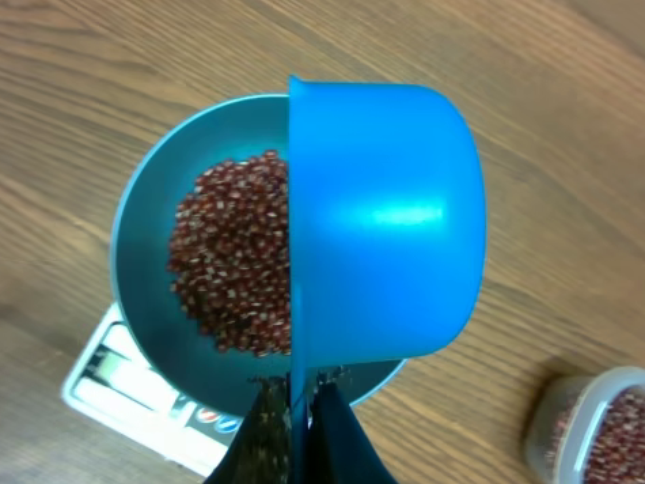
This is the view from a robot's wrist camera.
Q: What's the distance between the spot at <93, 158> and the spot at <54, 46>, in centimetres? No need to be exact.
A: Just about 8 centimetres.
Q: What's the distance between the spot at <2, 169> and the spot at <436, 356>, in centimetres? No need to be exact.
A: Just about 34 centimetres.
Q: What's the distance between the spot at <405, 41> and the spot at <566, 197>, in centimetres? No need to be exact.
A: Just about 19 centimetres.
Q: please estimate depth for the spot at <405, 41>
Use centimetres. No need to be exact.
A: Looks like 36 centimetres.
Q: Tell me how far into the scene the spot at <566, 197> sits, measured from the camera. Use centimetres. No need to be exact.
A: I'd estimate 38 centimetres.
